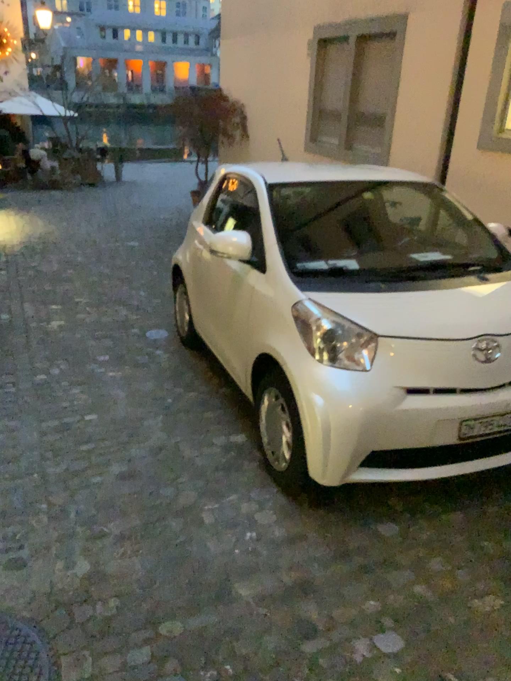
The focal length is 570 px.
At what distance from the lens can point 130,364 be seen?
4148 mm

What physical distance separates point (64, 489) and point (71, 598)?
680mm

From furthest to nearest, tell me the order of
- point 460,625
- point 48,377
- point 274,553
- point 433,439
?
point 48,377 > point 433,439 > point 274,553 > point 460,625

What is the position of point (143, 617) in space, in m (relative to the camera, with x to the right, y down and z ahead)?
(-0.40, 1.03, 2.07)

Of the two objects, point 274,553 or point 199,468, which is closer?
point 274,553

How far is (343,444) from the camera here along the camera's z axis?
2420 mm

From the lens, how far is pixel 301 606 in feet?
6.98

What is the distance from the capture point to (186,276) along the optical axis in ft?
13.8

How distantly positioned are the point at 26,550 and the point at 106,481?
0.52 m

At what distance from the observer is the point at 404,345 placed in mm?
2482

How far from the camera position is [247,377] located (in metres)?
3.21

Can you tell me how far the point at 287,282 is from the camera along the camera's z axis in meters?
2.75

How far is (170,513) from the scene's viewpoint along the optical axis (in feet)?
8.50

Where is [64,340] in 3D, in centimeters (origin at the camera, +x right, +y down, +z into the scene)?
(-151, 6, 451)

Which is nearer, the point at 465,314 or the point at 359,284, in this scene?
the point at 465,314

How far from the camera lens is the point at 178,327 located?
4.52 meters

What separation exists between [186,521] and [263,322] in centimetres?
101

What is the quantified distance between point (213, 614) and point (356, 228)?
307 cm

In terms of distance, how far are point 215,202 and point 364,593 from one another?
9.00 ft

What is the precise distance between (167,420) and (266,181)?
1.60 m

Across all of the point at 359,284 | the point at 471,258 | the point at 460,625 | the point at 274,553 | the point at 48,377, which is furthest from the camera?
the point at 48,377

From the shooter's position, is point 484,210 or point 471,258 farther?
point 484,210

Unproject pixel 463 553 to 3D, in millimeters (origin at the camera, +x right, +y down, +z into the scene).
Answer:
(887, 937, 2418)
